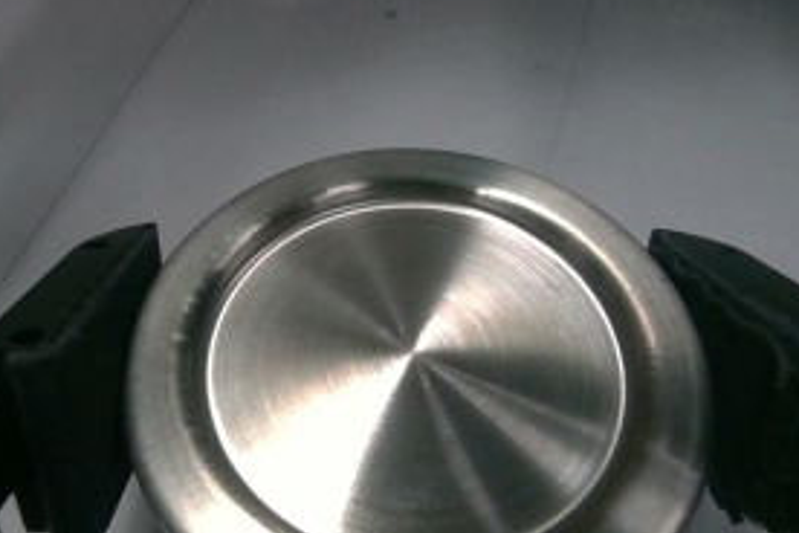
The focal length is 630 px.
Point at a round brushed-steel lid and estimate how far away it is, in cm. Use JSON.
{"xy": [415, 398], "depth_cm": 7.5}
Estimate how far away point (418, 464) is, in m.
0.07
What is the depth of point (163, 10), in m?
0.15
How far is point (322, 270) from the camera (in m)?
0.08
